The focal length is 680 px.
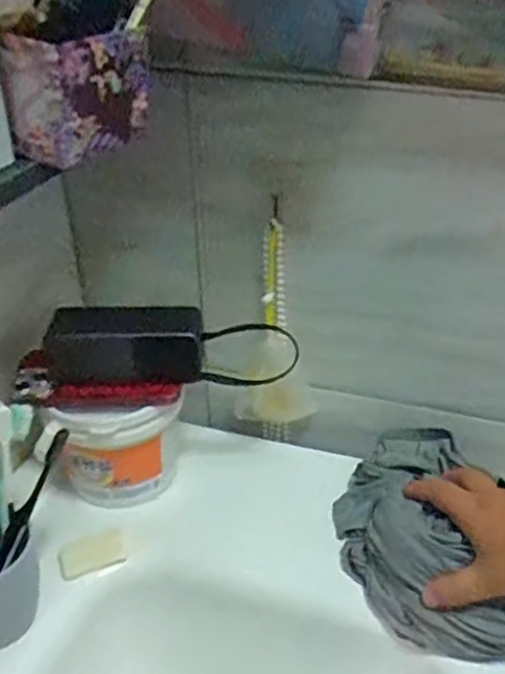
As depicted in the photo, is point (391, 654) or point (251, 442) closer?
point (391, 654)

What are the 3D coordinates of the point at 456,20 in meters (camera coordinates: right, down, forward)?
(0.154, -0.239, 0.510)

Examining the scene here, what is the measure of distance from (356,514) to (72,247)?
0.38 metres

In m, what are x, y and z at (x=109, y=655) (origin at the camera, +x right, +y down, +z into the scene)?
(-0.119, 0.268, 0.571)

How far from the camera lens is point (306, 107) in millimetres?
549

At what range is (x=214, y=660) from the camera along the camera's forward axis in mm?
572

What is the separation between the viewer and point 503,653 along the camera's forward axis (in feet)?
1.63

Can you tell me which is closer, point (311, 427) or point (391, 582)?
point (391, 582)

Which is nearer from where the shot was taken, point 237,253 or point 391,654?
point 391,654

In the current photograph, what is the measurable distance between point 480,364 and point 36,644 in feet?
1.53

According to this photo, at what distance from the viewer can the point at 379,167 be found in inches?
22.58

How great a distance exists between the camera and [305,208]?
61.3 centimetres

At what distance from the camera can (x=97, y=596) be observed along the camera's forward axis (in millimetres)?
580

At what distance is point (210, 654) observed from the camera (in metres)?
0.57

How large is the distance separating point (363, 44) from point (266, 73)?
0.10 m

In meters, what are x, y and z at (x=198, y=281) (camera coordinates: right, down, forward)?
(-0.054, -0.056, 0.695)

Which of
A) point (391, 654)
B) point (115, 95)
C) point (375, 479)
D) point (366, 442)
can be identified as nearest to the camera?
point (115, 95)

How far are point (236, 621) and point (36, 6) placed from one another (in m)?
0.48

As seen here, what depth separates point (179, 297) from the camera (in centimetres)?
71.0

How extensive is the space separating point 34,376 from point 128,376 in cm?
8.1

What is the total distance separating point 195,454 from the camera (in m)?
0.72

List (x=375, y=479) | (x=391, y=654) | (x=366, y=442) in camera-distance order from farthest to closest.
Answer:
(x=366, y=442) → (x=375, y=479) → (x=391, y=654)

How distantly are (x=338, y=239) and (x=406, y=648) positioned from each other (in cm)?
35.8
